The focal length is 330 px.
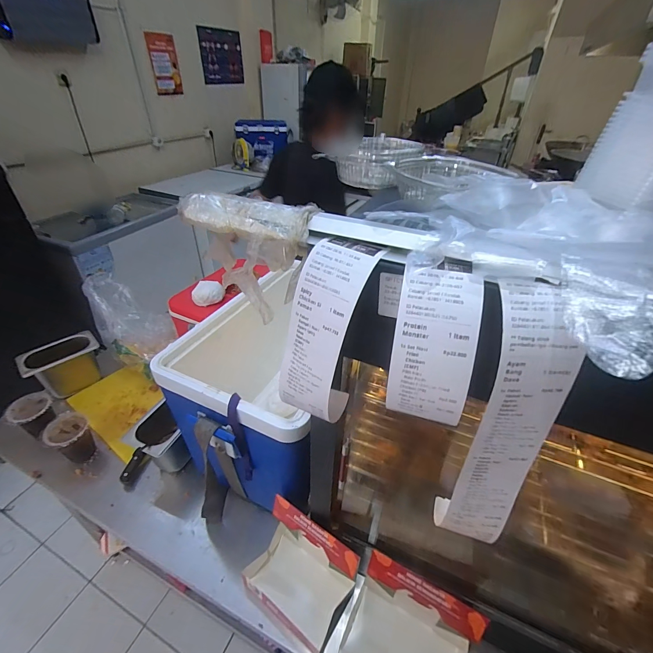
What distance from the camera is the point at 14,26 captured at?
1304 mm

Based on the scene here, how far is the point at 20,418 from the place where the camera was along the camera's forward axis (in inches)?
29.72

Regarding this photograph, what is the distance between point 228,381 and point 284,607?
0.567m

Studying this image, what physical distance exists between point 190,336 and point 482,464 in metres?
0.559

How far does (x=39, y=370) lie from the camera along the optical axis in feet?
2.741

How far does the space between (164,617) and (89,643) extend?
221 millimetres

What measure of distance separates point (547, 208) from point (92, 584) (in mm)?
1713

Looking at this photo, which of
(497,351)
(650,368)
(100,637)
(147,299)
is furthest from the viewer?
(147,299)

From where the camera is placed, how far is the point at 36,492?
54.52 inches

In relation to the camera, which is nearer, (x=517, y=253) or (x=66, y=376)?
(x=517, y=253)

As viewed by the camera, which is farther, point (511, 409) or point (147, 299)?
point (147, 299)

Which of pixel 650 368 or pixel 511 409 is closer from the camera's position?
pixel 650 368

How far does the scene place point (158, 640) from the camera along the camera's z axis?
1087 millimetres

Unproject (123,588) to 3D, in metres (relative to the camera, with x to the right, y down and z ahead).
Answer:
(-0.729, 0.942, 1.195)

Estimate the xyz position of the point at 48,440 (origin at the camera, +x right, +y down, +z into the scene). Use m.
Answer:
(-0.585, 0.239, 0.701)

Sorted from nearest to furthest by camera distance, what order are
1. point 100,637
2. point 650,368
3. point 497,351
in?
point 650,368 < point 497,351 < point 100,637

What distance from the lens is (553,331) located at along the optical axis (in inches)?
8.62

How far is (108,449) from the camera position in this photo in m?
0.809

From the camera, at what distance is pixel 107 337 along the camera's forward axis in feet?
3.244

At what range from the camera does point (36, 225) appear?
1.497m

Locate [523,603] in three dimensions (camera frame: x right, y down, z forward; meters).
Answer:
(0.290, 0.409, 0.491)

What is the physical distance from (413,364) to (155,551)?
0.711 metres

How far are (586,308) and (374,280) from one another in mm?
139
